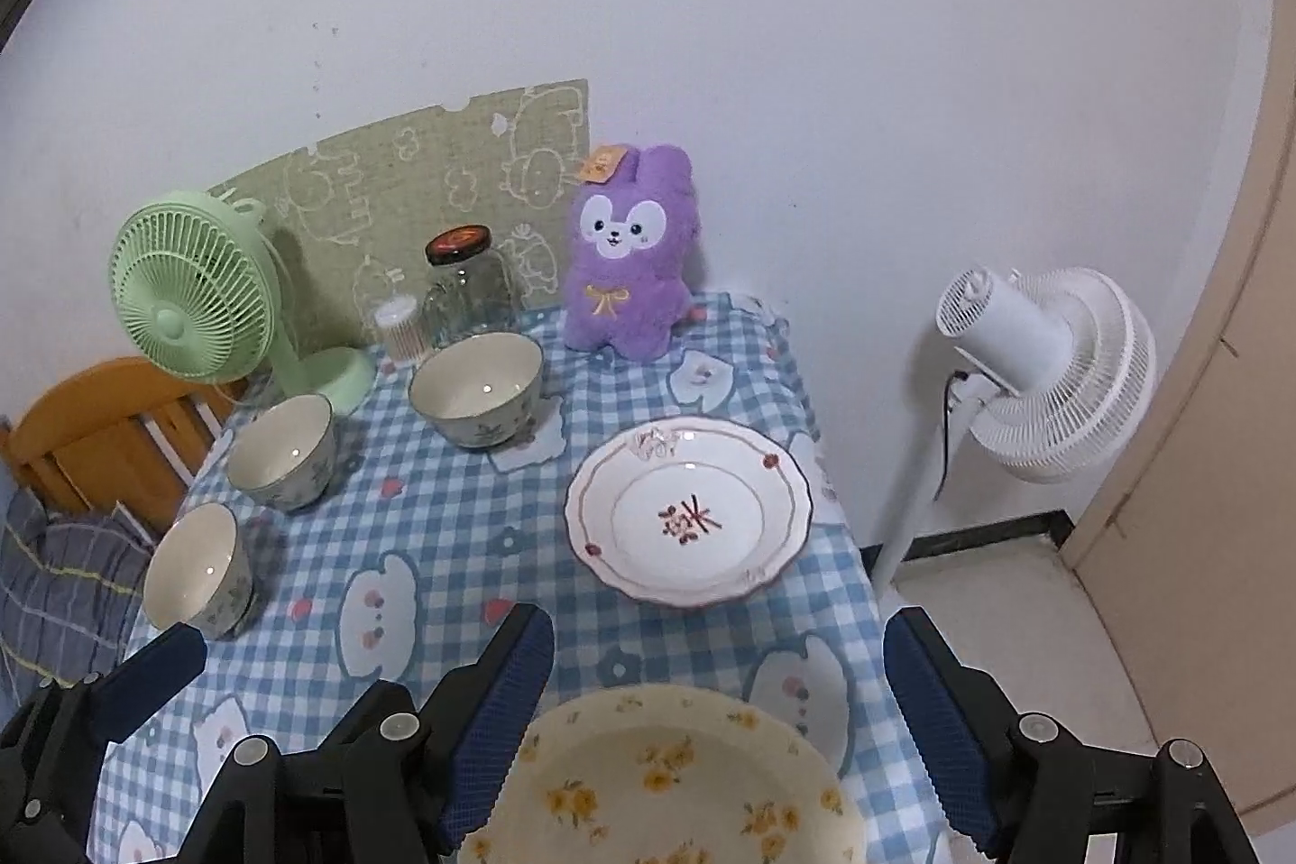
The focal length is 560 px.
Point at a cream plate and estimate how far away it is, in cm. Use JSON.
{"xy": [688, 512], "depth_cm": 42.3}
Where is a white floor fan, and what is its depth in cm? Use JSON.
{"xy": [1060, 353], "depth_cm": 55.0}
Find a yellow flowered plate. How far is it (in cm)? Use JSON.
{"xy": [668, 859], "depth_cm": 24.4}
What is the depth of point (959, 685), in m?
0.084
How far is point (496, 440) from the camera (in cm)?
44.7
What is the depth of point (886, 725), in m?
0.309
